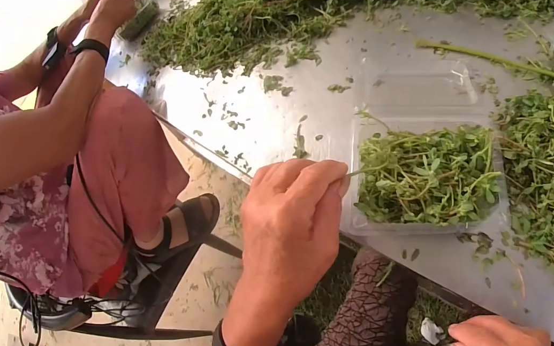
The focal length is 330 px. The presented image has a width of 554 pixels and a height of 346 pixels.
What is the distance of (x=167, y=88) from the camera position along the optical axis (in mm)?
471

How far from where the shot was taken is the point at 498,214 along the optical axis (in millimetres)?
247

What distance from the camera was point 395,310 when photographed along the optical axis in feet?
1.30

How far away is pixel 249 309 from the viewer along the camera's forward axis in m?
0.24

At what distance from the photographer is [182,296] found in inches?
44.38

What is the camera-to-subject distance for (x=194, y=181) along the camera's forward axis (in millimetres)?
1294

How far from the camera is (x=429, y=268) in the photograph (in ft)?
0.84

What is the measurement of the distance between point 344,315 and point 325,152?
0.24 metres

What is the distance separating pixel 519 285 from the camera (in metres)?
0.21

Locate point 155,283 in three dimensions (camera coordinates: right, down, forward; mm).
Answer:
(-307, 251, 727)

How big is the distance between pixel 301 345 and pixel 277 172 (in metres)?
0.16

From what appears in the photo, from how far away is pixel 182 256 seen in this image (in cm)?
74.7

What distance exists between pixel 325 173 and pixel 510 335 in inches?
7.47

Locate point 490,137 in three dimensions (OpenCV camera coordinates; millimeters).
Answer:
(178, -34, 235)

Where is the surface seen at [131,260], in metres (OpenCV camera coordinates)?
(-0.356, 0.192, 0.706)
